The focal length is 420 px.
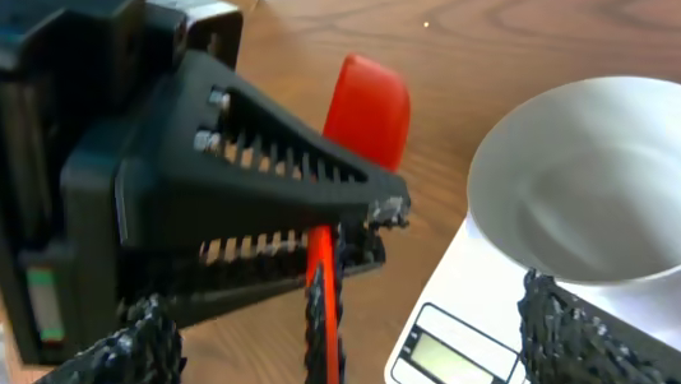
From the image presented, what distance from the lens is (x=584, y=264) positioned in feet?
0.74

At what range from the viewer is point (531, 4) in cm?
40.6

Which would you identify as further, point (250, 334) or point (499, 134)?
point (250, 334)

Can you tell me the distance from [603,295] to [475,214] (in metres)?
0.07

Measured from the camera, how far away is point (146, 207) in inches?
3.07

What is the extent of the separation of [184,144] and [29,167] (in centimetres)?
2.7

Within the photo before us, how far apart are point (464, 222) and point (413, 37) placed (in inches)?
11.04

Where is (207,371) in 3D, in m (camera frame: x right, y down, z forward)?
(-0.123, 0.166, 0.383)

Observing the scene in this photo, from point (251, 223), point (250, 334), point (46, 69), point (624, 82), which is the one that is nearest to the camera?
point (46, 69)

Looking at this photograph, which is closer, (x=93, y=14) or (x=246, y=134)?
(x=93, y=14)

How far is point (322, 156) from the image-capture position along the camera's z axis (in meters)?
0.12

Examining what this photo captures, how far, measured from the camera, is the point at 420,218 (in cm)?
34.4

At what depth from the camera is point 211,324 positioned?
16.26 inches

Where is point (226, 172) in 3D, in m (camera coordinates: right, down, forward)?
(-0.024, -0.004, 0.088)

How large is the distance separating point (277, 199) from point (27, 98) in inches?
1.95

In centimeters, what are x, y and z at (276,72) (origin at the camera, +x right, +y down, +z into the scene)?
(-10.1, -18.8, 64.2)

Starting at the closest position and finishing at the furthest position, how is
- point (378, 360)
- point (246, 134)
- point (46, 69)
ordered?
point (46, 69) → point (246, 134) → point (378, 360)

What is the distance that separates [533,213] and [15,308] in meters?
0.25

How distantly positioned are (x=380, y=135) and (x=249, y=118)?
1.77 inches

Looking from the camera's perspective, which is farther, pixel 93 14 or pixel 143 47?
pixel 143 47

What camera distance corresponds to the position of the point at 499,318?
246 millimetres

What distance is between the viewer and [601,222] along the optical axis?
0.23 meters

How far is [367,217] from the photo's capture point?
0.372 feet
